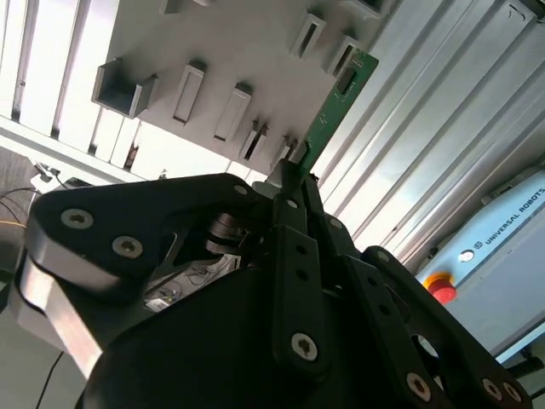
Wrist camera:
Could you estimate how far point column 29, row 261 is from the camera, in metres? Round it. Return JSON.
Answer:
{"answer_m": 0.07}
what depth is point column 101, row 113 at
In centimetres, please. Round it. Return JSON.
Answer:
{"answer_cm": 35}
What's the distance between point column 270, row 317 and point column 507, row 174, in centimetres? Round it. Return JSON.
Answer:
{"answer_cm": 41}
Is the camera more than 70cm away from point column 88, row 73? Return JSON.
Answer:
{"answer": false}
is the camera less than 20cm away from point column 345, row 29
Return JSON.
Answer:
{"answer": false}
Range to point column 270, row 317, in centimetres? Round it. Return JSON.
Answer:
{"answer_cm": 7}
